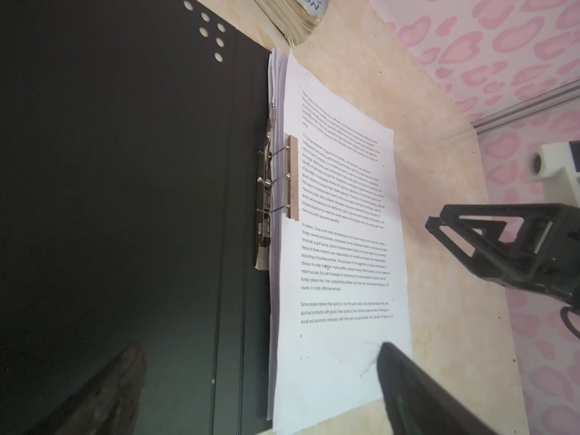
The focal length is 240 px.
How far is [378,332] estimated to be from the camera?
0.913 ft

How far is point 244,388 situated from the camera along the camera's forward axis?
0.165 metres

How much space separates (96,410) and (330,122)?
0.292 meters

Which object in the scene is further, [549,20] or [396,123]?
[549,20]

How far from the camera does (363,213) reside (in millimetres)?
300

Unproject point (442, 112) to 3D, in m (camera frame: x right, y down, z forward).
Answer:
(0.332, -0.219, 0.585)

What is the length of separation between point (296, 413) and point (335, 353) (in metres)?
0.059

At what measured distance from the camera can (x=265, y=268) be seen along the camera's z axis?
7.63 inches

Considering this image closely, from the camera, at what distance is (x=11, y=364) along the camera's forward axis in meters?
0.094

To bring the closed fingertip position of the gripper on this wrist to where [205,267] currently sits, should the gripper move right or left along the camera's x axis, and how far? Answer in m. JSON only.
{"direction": "left", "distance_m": 0.046}

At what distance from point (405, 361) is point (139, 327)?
131 mm

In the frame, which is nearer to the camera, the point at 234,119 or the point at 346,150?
the point at 234,119

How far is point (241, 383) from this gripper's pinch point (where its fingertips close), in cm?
9.3

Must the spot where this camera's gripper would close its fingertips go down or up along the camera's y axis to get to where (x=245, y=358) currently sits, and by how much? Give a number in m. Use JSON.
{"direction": "down", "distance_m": 0.042}

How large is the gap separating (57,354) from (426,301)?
0.402m

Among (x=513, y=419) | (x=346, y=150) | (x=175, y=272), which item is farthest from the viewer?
(x=513, y=419)

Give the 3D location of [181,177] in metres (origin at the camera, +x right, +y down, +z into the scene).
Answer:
(-0.076, -0.026, 0.160)

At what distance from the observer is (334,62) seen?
1.060 feet

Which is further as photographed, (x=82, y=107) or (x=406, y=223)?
(x=406, y=223)

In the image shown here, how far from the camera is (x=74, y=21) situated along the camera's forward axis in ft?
0.431

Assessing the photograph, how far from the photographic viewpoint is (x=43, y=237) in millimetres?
107

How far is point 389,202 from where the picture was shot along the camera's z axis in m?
0.346

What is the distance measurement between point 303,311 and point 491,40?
0.670 metres

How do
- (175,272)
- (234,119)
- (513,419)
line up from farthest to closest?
(513,419) → (234,119) → (175,272)

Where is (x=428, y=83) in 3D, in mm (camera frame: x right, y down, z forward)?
(291, -269, 561)

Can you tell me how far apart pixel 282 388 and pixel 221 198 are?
5.54 inches

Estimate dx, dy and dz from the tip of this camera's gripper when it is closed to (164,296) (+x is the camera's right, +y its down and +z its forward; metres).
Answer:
(-0.065, -0.005, 0.047)
